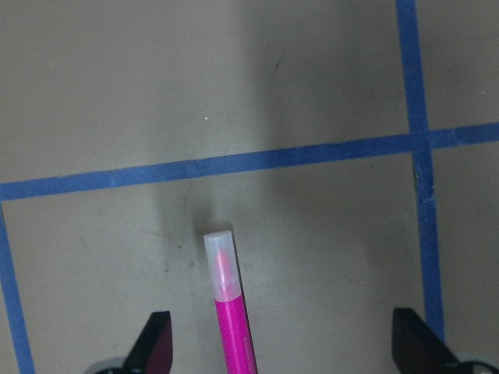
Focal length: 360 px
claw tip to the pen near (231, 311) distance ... 4.0 cm.
